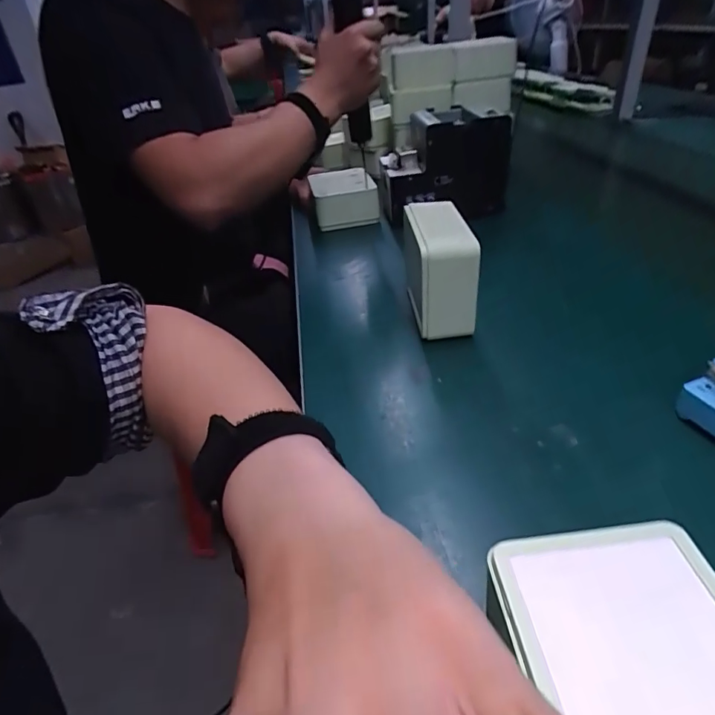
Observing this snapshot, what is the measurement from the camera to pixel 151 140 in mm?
570

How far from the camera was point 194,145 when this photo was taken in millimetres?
549

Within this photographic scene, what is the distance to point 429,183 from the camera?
756 millimetres

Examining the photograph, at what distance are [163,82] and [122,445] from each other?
54.2 cm

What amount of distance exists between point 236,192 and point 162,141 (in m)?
0.116

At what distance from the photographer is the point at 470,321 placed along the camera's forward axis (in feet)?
1.621

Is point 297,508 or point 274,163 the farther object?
point 274,163

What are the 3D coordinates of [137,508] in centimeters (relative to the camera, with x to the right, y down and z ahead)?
(-59.8, 41.0, 131.7)

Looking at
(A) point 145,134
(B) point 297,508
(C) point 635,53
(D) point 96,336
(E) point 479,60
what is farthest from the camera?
(C) point 635,53

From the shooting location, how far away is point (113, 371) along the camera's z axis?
0.859 feet

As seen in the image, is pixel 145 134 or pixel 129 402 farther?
pixel 145 134

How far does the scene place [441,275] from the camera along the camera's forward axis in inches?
18.39

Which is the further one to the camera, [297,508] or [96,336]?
[96,336]

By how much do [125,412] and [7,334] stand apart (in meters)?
0.068

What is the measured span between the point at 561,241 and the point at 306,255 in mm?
632

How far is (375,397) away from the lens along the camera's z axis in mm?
841

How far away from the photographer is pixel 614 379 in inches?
54.78

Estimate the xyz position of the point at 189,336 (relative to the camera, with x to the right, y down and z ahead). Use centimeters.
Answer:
(-10.6, -1.3, 30.6)

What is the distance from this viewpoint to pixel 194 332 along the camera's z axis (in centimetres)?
30.8

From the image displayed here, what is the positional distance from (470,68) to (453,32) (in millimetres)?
733

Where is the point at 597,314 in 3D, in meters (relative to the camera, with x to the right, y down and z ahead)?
(0.664, -0.120, 1.343)

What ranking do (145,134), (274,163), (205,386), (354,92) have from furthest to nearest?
(354,92)
(274,163)
(145,134)
(205,386)

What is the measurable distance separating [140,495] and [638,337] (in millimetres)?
1437
